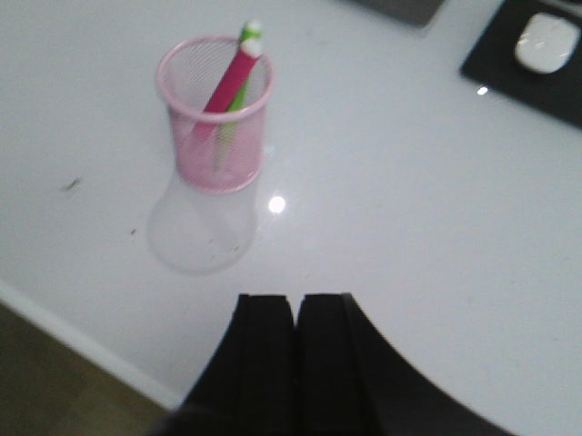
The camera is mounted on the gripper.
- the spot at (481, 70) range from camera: 20.6 inches
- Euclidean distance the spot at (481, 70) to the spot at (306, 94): 8.3 inches
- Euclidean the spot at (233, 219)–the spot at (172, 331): 4.2 inches
